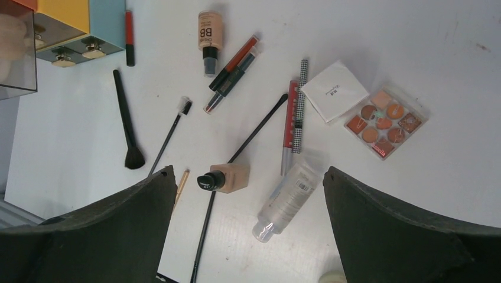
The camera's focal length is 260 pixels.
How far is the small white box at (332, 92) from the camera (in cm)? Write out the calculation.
True size ≈ 5.5 cm
Opposite edges: (314, 106), (354, 76)
Size in the image = √((354 − 314)² + (106 − 76)²) = 50 px
Distance = focal length × true size ÷ size in the image = 260 × 5.5 ÷ 50 = 28.6 cm
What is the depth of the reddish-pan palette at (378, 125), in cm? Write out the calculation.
True size ≈ 7.0 cm
Opposite edges: (363, 142), (403, 99)
Size in the image = √((403 − 363)² + (142 − 99)²) = 59 px
Distance = focal length × true size ÷ size in the image = 260 × 7.0 ÷ 59 = 30.8 cm
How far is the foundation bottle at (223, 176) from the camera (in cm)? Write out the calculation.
True size ≈ 3.5 cm
Opposite edges: (223, 164), (223, 192)
Size in the image = 192 − 164 = 28 px
Distance = focal length × true size ÷ size in the image = 260 × 3.5 ÷ 28 = 32.5 cm
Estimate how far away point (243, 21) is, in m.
0.39
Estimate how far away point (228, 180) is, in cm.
31.5
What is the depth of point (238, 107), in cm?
38.4
